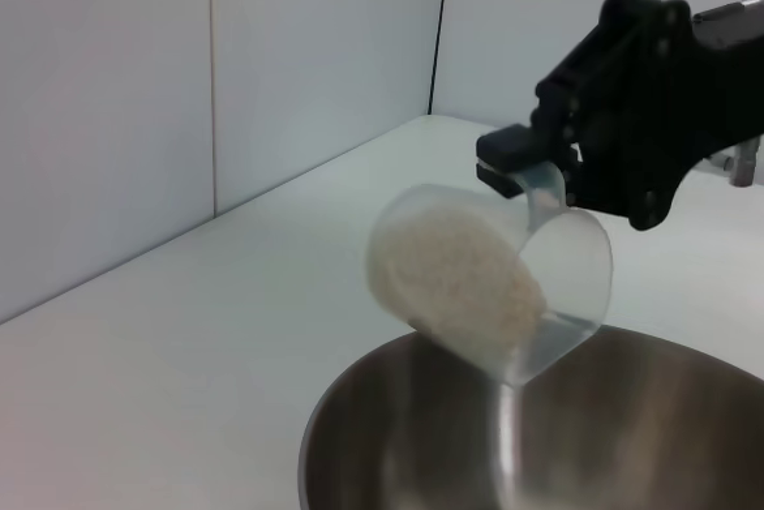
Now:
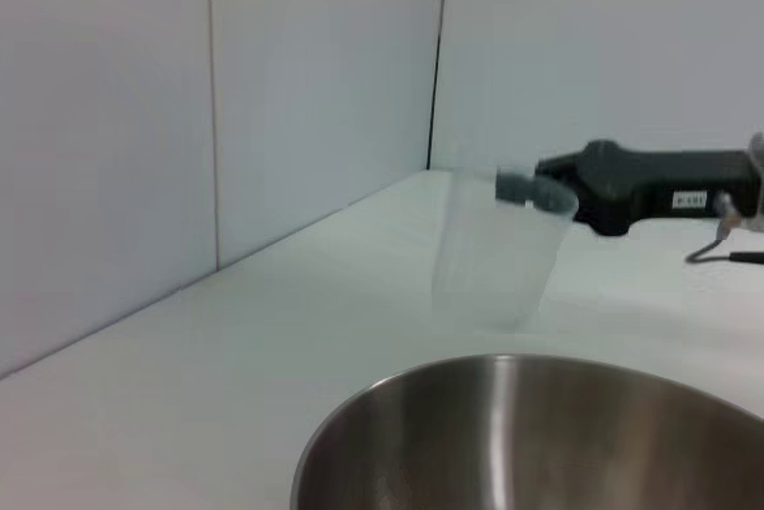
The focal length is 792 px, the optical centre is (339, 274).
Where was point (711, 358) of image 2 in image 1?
[719, 320]
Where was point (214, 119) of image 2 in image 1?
[214, 56]
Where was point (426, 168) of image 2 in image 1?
[428, 113]
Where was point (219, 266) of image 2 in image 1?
[217, 212]
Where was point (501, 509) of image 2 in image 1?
[508, 472]
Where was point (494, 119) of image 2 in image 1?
[502, 65]
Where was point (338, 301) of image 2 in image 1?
[338, 252]
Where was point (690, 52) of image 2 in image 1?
[709, 2]
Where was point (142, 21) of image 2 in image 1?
out of view
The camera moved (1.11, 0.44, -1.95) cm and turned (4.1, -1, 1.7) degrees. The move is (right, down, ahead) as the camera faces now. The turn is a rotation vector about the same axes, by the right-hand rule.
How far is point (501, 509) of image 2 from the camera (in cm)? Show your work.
In image 1: (508, 472)
Lens distortion: small
Corrected for the turn = (508, 472) rotated by (-4.1, 1, -1.7) degrees = (533, 529)
Shift in x = 533 − 501 = 32 px
Pixels from centre = 533 − 339 = 194 px
Depth = (focal length × move right − pixels from centre × move ahead) ÷ shift = (792 × 1.11 − 194 × (-1.95)) ÷ 32 = (879.12 − (-378.3)) ÷ 32 = 1257.42 ÷ 32 = 39.3 cm
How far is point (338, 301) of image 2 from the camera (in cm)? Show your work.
In image 1: (338, 252)
Lens distortion: small
Corrected for the turn = (338, 252) rotated by (-4.1, 1, -1.7) degrees = (352, 309)
Shift in x = 352 − 338 = 14 px
Pixels from centre = 352 − 339 = 13 px
Depth = (focal length × move right − pixels from centre × move ahead) ÷ shift = (792 × 1.11 − 13 × (-1.95)) ÷ 14 = (879.12 − (-25.35)) ÷ 14 = 904.47 ÷ 14 = 64.6 cm
